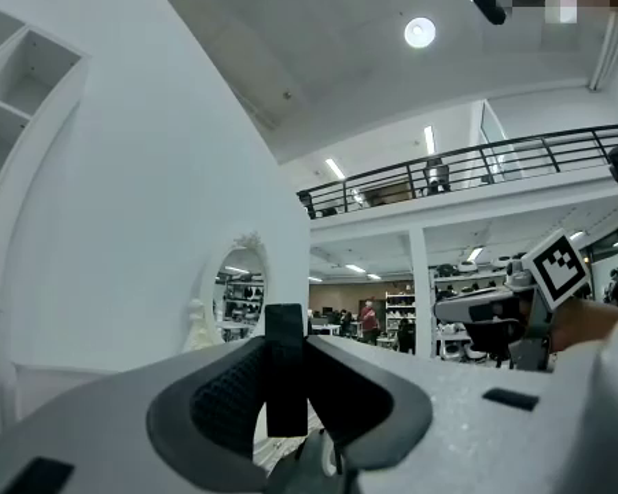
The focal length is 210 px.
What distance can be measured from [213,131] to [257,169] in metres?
0.42

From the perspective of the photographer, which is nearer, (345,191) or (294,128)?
(345,191)

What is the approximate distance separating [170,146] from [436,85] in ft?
16.90

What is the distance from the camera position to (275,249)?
1.49 meters

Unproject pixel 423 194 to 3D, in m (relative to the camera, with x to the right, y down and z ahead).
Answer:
(2.099, -0.938, 3.538)

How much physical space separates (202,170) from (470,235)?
4.26 metres

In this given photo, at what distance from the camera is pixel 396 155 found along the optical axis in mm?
5165

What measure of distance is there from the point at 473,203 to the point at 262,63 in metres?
4.75

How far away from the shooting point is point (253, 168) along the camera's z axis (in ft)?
4.54

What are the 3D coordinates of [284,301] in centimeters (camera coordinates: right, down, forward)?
(-17.4, 40.6, 151.4)

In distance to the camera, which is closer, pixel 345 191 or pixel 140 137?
pixel 140 137

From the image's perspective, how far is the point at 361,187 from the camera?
398.5cm

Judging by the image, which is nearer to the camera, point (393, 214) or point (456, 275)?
point (456, 275)

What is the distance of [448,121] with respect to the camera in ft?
12.97

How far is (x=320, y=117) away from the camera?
4509 mm

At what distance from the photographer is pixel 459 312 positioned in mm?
236

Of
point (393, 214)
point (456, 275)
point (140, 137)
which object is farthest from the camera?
point (393, 214)

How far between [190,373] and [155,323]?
0.92 meters

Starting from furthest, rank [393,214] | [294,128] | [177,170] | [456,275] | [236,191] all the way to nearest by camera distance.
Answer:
1. [294,128]
2. [393,214]
3. [456,275]
4. [236,191]
5. [177,170]

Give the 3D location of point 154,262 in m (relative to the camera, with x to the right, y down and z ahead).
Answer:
(-0.653, 0.073, 0.740)

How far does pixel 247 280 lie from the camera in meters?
1.23

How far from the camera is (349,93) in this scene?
3.95 m

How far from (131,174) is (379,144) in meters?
5.42
